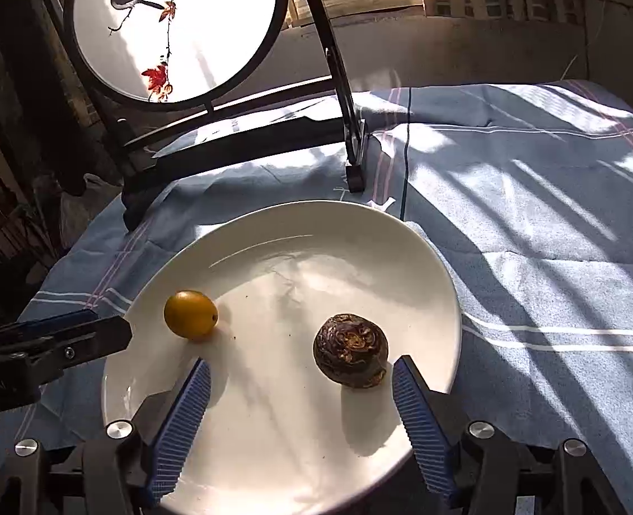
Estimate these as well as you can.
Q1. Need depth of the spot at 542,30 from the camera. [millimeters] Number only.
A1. 666

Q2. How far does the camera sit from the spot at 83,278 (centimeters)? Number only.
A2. 39.6

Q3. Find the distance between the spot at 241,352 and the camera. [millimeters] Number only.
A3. 239

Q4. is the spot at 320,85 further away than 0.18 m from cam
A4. Yep

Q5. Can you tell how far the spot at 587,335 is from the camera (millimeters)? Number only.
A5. 173

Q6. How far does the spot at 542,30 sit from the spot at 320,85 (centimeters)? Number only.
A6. 84.6

